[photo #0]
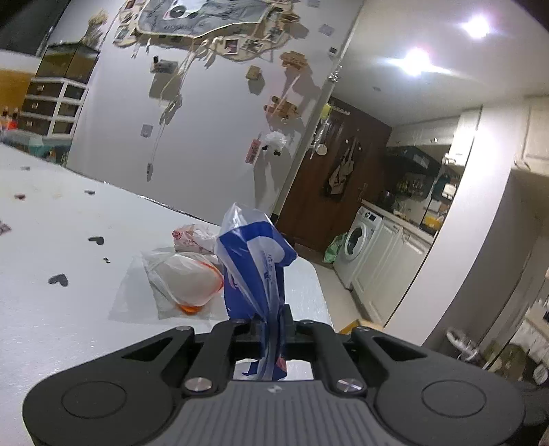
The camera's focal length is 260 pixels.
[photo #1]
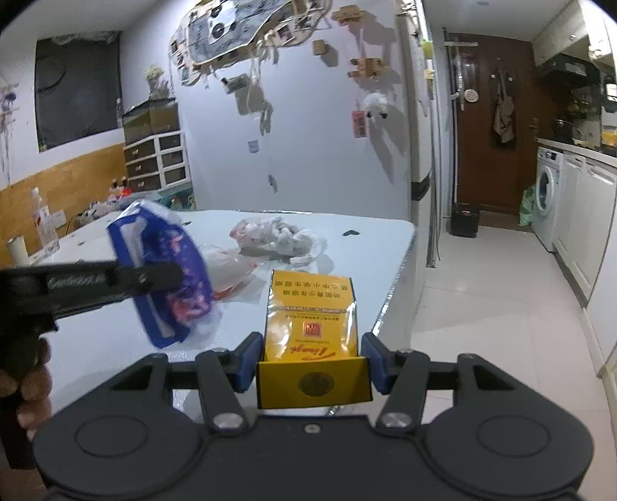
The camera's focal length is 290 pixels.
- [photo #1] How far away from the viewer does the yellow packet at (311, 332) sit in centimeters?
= 13.6
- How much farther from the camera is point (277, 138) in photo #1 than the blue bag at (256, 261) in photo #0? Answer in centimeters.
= 99.5
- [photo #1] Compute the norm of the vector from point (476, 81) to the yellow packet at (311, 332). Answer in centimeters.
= 313.7
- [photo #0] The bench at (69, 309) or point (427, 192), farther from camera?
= point (427, 192)
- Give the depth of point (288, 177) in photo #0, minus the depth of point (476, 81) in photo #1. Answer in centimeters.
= -102.4
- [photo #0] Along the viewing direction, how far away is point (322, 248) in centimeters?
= 331.7
